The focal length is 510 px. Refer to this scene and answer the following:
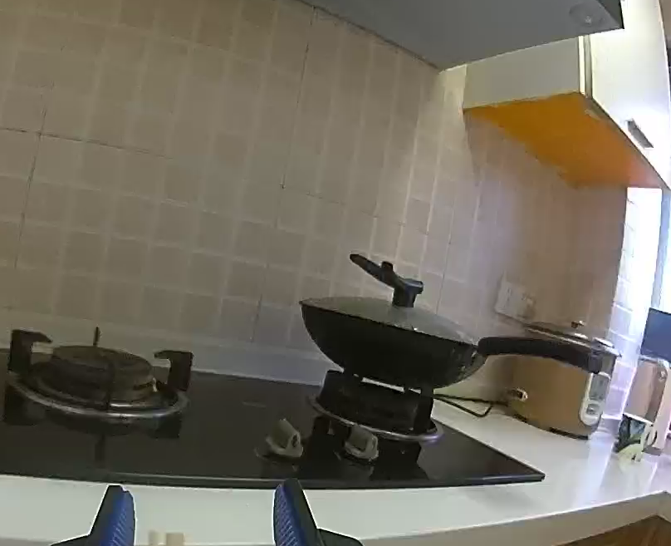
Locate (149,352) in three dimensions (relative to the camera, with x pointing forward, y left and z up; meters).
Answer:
(0.844, 0.324, -0.137)

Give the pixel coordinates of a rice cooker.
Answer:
(560,388)

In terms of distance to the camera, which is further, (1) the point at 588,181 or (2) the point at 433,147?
(1) the point at 588,181

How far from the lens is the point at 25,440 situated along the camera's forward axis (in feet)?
1.16

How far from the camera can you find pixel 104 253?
31.25 inches

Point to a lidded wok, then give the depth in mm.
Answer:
[398,330], 652 mm

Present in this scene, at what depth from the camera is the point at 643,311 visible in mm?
1436

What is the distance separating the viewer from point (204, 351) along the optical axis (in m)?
0.90

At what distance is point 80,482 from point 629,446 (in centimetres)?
115.6

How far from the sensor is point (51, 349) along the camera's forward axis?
0.53m

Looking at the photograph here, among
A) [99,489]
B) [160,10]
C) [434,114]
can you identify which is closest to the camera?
[99,489]

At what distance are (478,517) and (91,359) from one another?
0.47 metres

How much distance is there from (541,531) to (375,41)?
97.7 centimetres

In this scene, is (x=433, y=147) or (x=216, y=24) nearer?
(x=216, y=24)

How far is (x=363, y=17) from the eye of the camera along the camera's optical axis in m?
1.01

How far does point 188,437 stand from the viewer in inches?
18.87

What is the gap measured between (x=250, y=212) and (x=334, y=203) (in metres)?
0.18

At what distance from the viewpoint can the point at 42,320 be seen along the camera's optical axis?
29.15 inches

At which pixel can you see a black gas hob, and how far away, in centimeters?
(240, 430), 54.4 centimeters

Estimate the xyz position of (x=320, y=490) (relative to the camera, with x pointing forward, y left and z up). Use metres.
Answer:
(0.443, 0.008, -0.199)
